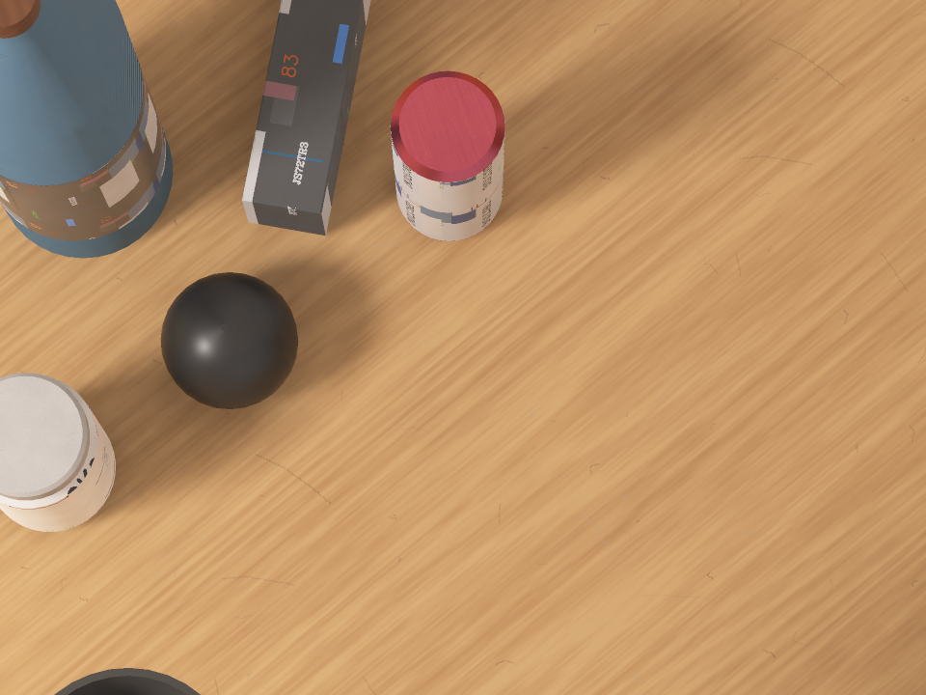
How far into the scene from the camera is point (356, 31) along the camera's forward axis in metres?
1.649

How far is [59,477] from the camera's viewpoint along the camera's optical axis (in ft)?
5.074

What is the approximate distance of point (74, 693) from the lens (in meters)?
1.271

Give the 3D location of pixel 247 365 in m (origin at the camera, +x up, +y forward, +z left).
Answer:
(-0.009, 1.607, 0.103)

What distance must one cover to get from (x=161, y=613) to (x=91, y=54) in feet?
1.083

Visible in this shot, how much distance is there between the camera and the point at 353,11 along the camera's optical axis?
1.650m

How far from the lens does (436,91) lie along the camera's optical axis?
1.555 meters

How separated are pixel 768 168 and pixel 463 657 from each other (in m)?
0.289

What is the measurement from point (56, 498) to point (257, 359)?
12.0 cm

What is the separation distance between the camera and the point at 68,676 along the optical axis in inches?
64.54

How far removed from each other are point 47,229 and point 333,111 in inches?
5.91

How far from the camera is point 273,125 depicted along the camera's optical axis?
1639 mm

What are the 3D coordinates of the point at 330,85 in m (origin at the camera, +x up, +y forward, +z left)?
(0.128, 1.643, 0.065)

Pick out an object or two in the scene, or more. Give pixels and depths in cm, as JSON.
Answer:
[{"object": "ball", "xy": [229, 341], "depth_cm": 160.3}]

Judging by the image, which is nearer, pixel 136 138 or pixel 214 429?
pixel 136 138

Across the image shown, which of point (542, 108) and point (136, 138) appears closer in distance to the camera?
point (136, 138)

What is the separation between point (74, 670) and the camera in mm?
1640
